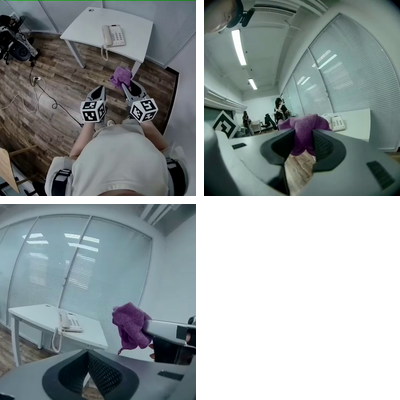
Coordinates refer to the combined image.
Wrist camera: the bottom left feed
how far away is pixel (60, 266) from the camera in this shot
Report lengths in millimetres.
About 1002mm.
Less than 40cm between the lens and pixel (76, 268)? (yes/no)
No.
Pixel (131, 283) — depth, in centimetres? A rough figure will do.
About 109cm.
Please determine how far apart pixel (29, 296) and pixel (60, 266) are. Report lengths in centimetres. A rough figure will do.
About 68cm.
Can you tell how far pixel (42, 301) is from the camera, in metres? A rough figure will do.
About 1.00m.
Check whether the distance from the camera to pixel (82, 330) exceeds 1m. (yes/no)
No.
